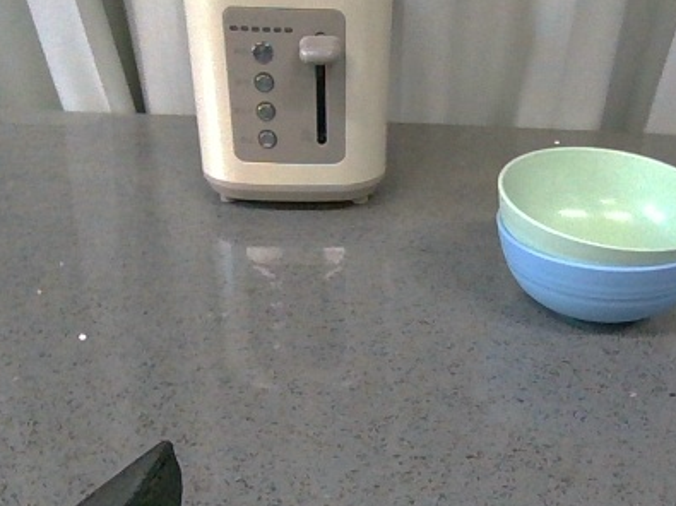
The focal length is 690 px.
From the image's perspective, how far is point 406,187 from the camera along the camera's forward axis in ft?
2.029

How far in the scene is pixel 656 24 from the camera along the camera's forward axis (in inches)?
29.49

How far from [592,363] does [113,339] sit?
279 mm

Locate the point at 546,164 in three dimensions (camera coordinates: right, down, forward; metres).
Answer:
(0.145, -0.061, 0.471)

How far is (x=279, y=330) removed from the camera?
412 millimetres

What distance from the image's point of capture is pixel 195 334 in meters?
0.410

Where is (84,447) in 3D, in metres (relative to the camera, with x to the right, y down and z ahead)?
(-0.120, 0.092, 0.325)

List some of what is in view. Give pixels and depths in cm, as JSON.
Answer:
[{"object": "blue bowl", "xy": [601, 289], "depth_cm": 37.8}, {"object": "green bowl", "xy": [610, 200], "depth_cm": 48.1}]

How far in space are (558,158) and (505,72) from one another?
0.328 meters

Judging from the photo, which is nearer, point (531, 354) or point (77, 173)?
point (531, 354)

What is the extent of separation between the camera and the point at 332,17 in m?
0.494

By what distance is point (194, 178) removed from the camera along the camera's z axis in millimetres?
635

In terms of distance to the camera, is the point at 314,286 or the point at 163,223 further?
the point at 163,223

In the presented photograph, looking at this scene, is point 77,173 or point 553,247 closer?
point 553,247

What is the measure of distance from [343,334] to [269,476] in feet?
0.396

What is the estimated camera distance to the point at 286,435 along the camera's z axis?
0.331 m

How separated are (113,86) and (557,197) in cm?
53.4

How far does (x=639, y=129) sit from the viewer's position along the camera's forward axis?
31.20 inches
